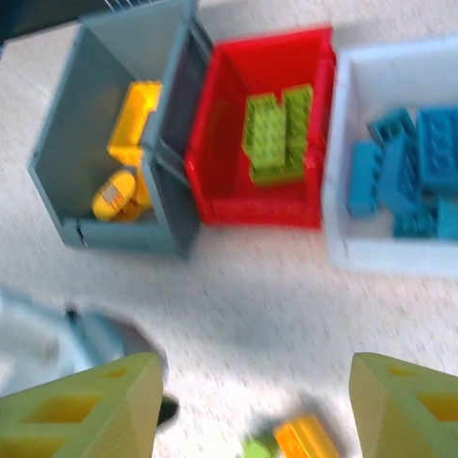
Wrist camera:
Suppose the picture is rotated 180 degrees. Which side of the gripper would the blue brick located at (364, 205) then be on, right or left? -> left
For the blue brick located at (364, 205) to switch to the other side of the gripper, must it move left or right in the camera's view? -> left
